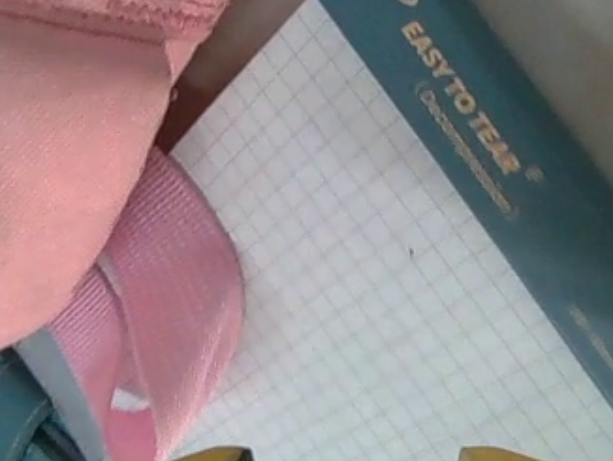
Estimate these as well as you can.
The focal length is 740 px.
**The pink strap located at (153, 311) further away than the squared notepad located at (408, 290)? Write 1 for yes and 0 for no.**
1

**the point at (337, 198) vs the point at (205, 388), which is further away**
point at (205, 388)

**How far away from the viewer does the point at (565, 399) sit (inches)? Digits only.**
4.8

**How far into the scene is the point at (194, 128), counting from the camera (inches)? Digits only.**
5.7

**What is the distance between the camera and the point at (412, 19) (inches)? Digits only.**
4.4

**Estimate the real-world distance between the squared notepad located at (408, 290) and the pink strap located at (153, 311). (in inches) Digits only.**
2.1

**Based on this photo, what's the distance between the point at (205, 388) and the point at (194, 128) (inches)? Digits only.**
2.1

